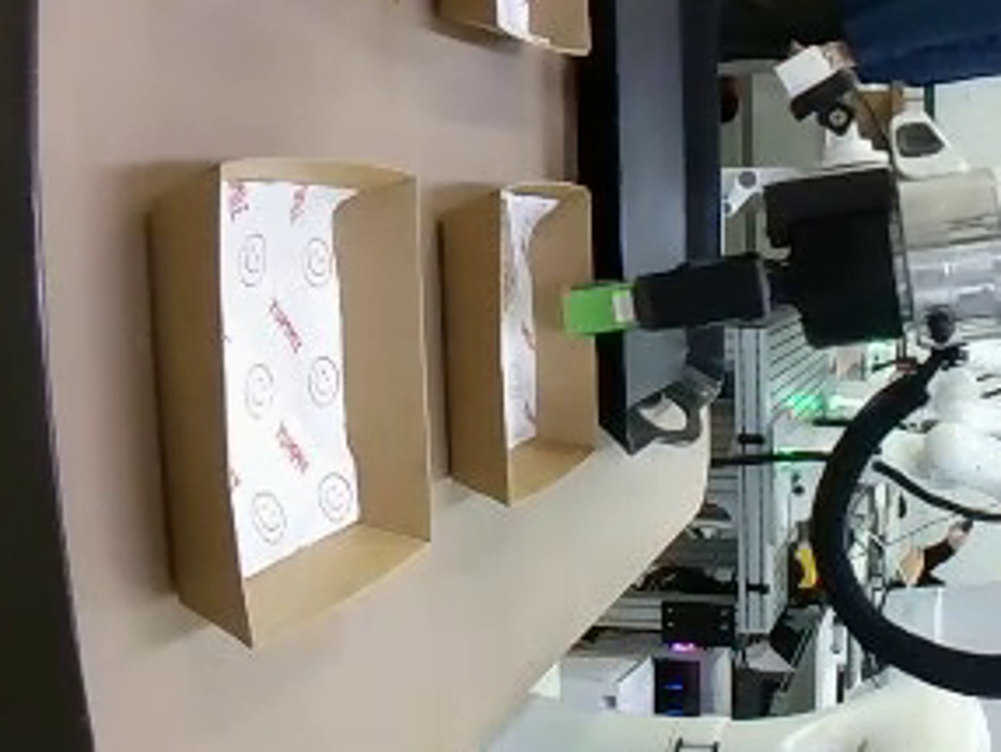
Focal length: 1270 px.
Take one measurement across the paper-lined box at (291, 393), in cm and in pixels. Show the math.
True span: about 15.7 cm
Edges: (282, 157), (301, 619)
Apparent span = sqrt((301 - 282)^2 + (619 - 157)^2) = 462 px
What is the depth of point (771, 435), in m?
2.46
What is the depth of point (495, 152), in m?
0.65
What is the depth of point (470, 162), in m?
0.62
